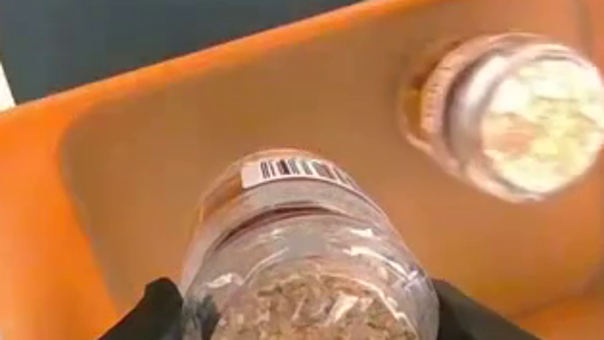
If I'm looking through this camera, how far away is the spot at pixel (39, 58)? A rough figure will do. 0.19 m
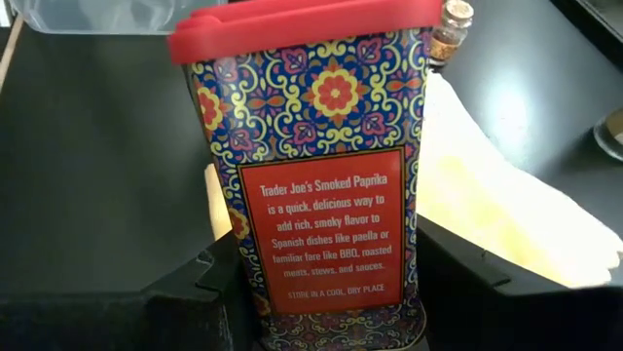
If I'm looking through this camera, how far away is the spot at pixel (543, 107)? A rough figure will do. 0.36 m
